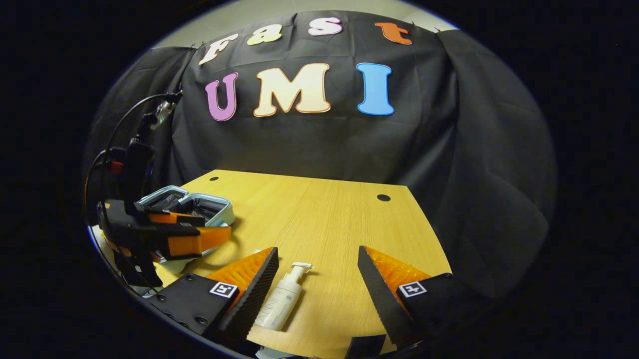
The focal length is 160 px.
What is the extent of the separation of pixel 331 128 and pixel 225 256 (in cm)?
65.4

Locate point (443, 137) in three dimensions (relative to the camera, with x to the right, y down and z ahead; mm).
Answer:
(594, -252, 555)

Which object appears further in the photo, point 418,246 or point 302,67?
point 302,67

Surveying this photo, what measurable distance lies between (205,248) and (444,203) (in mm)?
1003

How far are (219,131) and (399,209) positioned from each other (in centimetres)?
97.3

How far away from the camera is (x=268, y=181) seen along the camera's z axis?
2.336ft

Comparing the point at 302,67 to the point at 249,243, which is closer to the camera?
the point at 249,243

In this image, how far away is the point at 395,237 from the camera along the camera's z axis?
371mm

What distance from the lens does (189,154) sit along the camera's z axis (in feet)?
2.729

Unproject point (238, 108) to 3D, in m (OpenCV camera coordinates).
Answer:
(-0.410, -0.442, 0.653)

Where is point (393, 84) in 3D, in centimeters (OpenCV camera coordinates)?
(32.8, -49.9, 50.4)

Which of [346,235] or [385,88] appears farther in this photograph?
[385,88]

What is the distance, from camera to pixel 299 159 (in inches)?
29.34

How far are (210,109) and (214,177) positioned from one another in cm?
45.6

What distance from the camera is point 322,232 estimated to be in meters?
0.400

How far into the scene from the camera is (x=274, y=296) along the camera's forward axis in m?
0.199

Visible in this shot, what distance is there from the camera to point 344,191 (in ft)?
2.029

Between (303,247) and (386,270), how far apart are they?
28.4cm

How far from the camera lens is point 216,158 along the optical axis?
0.813 meters

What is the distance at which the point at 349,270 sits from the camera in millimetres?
284

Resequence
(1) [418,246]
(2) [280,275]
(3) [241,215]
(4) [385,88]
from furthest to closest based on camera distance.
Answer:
(4) [385,88] → (3) [241,215] → (1) [418,246] → (2) [280,275]

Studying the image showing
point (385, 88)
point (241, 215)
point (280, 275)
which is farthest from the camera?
point (385, 88)

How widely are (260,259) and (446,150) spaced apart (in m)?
0.855
